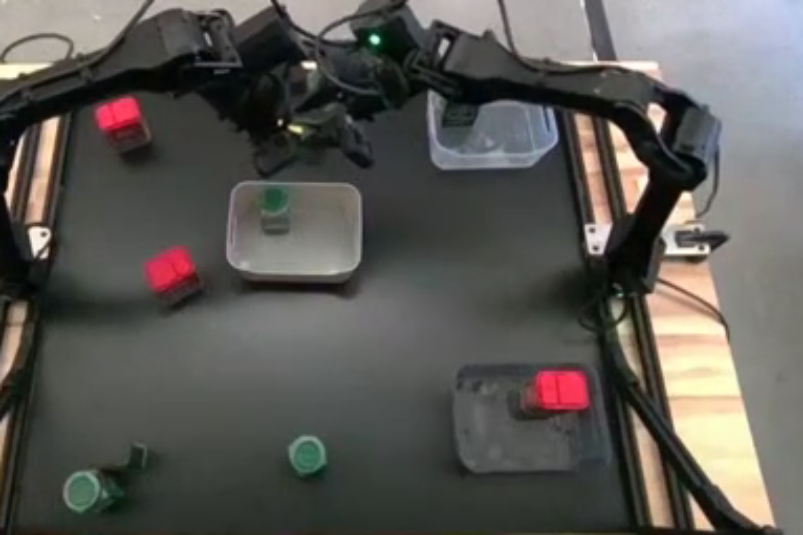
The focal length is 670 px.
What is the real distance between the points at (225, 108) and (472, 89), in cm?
28.4
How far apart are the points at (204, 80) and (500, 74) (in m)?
0.33
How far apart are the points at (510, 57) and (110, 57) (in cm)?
43.7
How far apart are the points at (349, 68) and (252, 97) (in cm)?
13.2
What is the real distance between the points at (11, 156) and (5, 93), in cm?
6.8
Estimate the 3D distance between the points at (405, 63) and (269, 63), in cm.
18.9
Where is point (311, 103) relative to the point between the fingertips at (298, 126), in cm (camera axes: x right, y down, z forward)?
1.7, -3.3, 0.9
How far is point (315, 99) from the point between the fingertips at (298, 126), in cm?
4.5
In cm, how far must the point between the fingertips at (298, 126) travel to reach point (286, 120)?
9.0
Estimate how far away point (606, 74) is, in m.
0.71
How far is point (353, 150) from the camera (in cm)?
81.4
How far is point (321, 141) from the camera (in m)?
0.87
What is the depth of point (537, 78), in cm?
73.0
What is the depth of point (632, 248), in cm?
89.2
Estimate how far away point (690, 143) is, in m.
0.69
